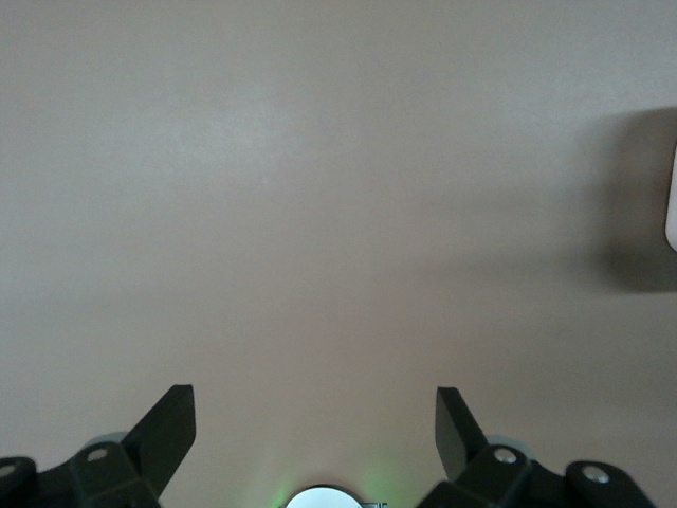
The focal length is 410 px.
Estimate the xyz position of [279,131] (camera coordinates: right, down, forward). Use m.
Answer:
(-0.087, -0.178, 0.575)

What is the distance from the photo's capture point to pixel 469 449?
0.114 meters

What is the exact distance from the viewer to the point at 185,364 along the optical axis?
667 mm

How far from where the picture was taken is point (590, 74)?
0.529 meters

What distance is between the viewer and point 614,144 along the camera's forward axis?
546 mm

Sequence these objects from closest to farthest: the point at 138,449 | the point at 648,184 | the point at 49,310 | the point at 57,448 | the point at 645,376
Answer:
the point at 138,449
the point at 648,184
the point at 645,376
the point at 49,310
the point at 57,448

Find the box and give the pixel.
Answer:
(671, 202)

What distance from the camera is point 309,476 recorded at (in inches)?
27.19

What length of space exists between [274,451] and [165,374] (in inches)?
8.78

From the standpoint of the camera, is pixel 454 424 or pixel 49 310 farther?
pixel 49 310

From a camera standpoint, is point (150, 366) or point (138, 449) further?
point (150, 366)

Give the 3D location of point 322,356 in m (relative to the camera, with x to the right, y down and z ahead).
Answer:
(-0.031, 0.153, 0.642)

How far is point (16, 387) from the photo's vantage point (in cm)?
70.6

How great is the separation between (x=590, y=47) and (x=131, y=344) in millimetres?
795

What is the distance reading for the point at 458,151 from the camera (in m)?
0.561

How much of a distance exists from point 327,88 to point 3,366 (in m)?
0.715

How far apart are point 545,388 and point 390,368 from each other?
0.237 meters

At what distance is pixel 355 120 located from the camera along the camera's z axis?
0.564m
